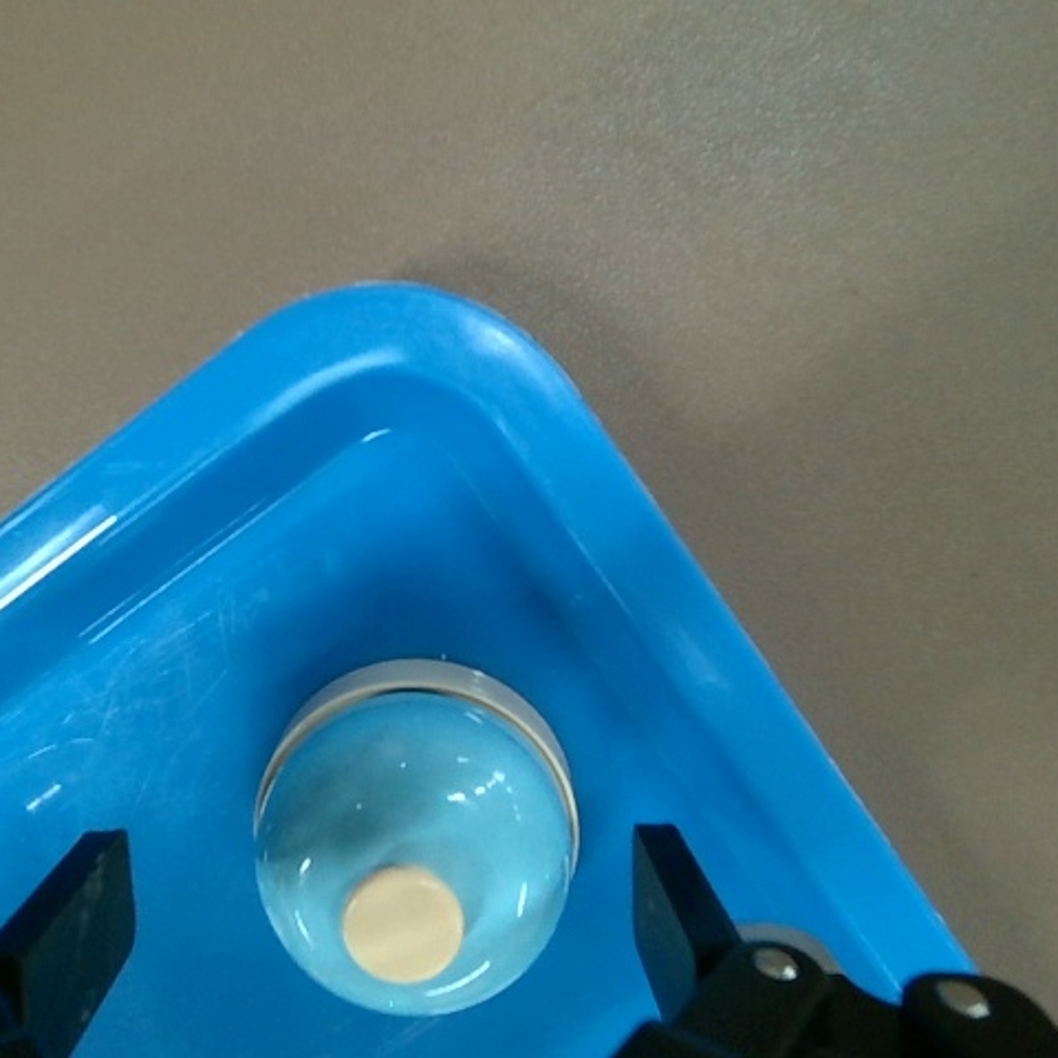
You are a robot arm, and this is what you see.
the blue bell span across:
59 mm.
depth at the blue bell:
141 mm.
